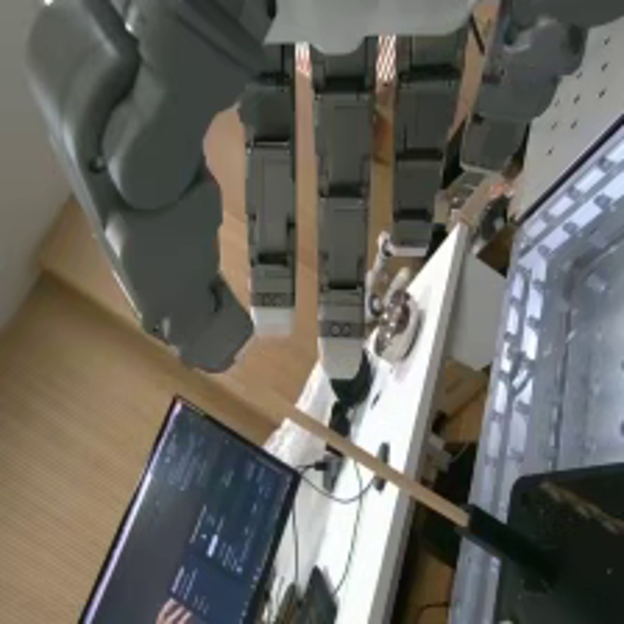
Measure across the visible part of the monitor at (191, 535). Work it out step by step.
Actual size ≈ 32.1 cm
Endpoints: (130, 509), (268, 569)
Apparent size = √((268 - 130)² + (569 - 509)²) = 150 px
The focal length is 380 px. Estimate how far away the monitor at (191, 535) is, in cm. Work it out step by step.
Depth = focal length · actual size / apparent size = 380 · 32.1 / 150 = 81.3 cm
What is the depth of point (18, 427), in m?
2.425
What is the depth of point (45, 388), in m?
2.507
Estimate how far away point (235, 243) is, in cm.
275.8
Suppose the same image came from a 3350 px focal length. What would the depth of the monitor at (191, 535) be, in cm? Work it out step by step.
Depth = focal length · actual size / apparent size = 3350 · 32.1 / 150 = 716.9 cm
